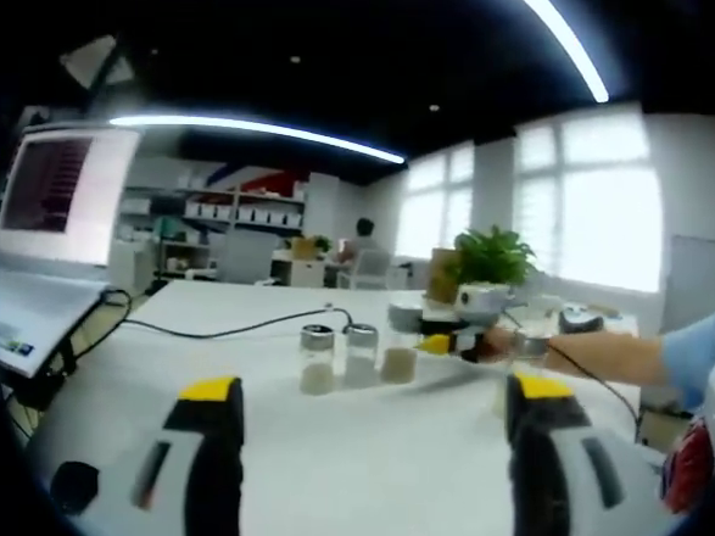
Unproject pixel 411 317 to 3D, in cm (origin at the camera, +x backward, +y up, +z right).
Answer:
(-36.8, -7.4, 7.9)

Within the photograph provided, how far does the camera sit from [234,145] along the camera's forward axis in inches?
175.53

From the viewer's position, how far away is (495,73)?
1.650m

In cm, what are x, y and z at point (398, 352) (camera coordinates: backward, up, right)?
(-37.1, -13.0, 6.2)

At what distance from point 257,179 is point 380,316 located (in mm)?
4981

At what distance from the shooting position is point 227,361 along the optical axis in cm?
35.8

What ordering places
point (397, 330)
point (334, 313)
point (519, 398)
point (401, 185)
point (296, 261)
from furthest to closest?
point (401, 185)
point (296, 261)
point (334, 313)
point (397, 330)
point (519, 398)

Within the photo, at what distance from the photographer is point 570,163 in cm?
171.7

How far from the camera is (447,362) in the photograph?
0.456 meters

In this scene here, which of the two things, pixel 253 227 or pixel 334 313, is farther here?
pixel 253 227

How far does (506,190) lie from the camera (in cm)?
252.1

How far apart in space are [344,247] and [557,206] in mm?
2442

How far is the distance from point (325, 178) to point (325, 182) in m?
0.087

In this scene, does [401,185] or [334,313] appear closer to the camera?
[334,313]

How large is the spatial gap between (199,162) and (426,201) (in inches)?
179.32

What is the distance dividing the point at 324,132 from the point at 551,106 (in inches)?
127.16

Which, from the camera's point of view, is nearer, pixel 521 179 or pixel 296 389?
pixel 296 389

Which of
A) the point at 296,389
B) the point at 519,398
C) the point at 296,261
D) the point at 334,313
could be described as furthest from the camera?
the point at 296,261

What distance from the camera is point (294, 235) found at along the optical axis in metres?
5.164

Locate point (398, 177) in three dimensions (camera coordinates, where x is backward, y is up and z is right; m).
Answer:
(-4.715, 1.781, 0.794)

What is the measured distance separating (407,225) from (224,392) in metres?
4.444

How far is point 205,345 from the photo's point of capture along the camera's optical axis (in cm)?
39.3

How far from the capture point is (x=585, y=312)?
0.994 meters
